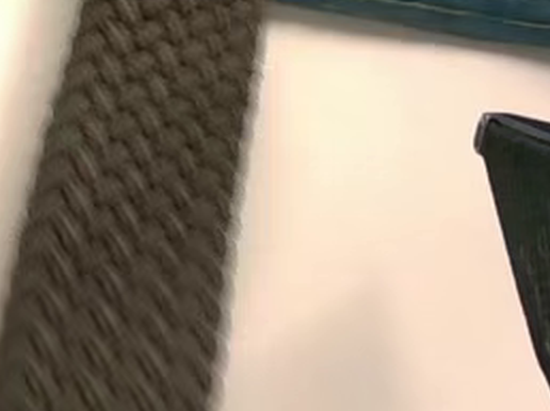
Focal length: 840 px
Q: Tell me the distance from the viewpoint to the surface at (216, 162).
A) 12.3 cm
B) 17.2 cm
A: A
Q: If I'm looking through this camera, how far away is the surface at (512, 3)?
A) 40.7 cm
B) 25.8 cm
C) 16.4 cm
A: C
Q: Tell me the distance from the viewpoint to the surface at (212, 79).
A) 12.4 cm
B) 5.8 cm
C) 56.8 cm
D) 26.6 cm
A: A
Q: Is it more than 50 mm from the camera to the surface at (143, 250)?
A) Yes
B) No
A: A
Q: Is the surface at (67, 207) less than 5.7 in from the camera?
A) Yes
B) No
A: A
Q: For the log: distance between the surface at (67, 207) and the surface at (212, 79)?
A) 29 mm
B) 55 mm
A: A
